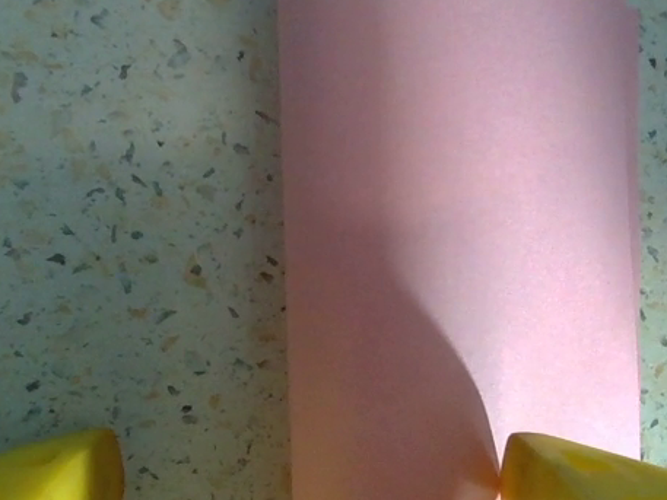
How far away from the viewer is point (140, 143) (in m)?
0.098

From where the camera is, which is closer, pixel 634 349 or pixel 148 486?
pixel 148 486

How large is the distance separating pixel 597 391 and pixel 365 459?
0.176 feet

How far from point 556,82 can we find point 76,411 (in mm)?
105

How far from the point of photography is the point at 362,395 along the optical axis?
8.9 centimetres

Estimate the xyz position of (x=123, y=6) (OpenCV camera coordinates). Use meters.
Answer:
(-0.037, -0.043, 0.097)

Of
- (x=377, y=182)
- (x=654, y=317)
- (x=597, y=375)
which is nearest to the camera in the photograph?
(x=377, y=182)

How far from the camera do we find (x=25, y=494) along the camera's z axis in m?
0.067

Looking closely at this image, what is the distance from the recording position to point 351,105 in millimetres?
91

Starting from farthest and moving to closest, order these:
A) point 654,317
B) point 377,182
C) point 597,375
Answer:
1. point 654,317
2. point 597,375
3. point 377,182

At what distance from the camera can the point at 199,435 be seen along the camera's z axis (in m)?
0.101

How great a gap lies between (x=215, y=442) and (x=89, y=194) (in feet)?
0.162

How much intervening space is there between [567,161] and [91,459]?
0.097m

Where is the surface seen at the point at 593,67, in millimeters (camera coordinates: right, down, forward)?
(52, -37, 116)

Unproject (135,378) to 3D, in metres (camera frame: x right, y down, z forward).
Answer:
(-0.035, 0.022, 0.097)

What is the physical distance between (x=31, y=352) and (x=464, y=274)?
0.239 ft

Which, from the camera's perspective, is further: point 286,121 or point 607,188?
point 607,188

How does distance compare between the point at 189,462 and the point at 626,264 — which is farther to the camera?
the point at 626,264

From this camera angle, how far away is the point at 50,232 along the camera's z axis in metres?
0.093

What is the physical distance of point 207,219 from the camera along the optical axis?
102 mm

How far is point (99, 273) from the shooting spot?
0.095 m

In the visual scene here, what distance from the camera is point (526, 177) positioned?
0.102 metres

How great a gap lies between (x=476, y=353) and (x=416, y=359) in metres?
0.011
